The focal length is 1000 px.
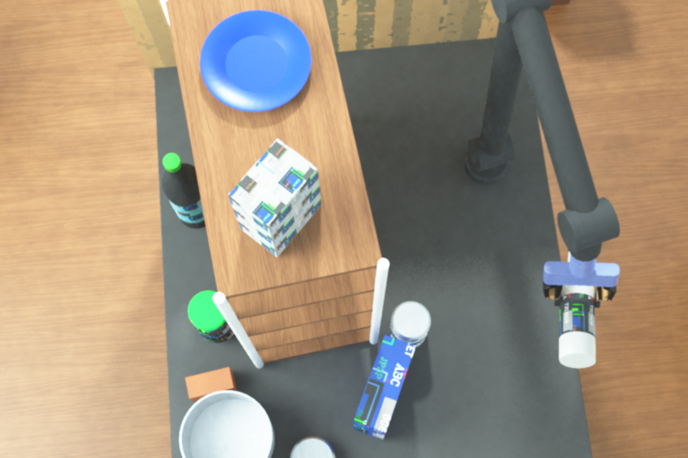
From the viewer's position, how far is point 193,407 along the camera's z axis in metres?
1.848

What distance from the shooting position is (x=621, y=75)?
2903mm

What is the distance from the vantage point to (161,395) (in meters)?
2.657

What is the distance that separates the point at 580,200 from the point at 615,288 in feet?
0.808

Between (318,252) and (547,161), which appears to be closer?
(318,252)

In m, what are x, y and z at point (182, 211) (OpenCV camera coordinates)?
(-0.312, -0.034, 1.927)

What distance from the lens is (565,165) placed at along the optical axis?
1.513 meters

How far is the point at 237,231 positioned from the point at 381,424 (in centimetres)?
53.5

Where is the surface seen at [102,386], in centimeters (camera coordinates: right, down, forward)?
(-64.4, 42.2, 266.5)

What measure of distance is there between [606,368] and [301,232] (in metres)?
1.535

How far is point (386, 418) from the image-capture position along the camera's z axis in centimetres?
174.6

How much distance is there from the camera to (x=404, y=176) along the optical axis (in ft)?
6.786

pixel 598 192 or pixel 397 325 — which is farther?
pixel 598 192

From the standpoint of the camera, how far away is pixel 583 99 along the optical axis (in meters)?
2.883

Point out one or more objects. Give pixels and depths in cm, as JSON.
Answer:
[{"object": "jar", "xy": [208, 318], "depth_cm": 184.5}, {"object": "bottle", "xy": [183, 191], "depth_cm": 184.2}]

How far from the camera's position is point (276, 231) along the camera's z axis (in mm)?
1283

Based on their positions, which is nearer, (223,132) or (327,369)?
(223,132)

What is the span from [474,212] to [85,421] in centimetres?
124.8
